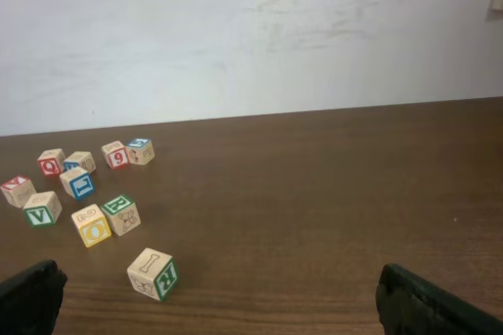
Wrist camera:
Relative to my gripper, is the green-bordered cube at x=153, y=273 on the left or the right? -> left
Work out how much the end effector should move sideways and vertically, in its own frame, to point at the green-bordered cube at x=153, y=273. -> 0.056 m to the left / 0.135 m down
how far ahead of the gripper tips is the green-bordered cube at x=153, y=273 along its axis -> 0.144 m
